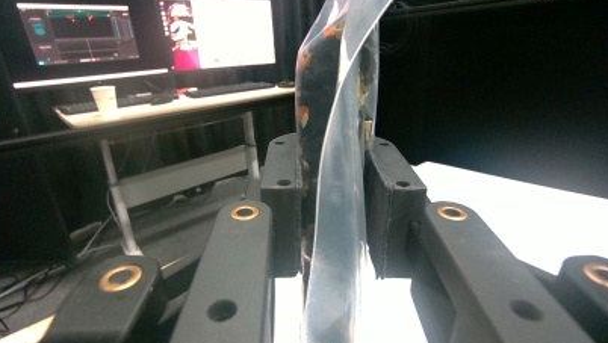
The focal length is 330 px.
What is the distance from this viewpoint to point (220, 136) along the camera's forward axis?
2.25 m

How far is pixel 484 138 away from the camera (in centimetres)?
124.3

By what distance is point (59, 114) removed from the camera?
1.20 meters

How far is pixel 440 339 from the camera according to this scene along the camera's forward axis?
71 millimetres

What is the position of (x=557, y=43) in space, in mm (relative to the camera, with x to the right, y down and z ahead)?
(787, -399, 1004)

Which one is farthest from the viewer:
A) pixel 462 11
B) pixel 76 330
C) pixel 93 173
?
pixel 93 173

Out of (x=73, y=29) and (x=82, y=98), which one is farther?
(x=82, y=98)

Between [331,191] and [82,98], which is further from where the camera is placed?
[82,98]

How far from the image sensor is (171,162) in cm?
204.3

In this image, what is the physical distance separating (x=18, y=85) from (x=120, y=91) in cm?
35.1

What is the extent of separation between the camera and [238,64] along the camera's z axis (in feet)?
5.79

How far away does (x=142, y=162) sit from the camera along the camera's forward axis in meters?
1.93

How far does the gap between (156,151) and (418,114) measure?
149.1cm

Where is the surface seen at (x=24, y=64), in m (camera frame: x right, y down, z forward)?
(-1.041, -0.401, 1.228)

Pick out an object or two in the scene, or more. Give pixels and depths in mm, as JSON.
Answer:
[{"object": "packet", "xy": [335, 88], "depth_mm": 87}]

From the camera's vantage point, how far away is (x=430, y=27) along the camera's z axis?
51.31 inches

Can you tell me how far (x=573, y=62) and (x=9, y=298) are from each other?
89.66 inches

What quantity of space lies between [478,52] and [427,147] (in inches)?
16.88
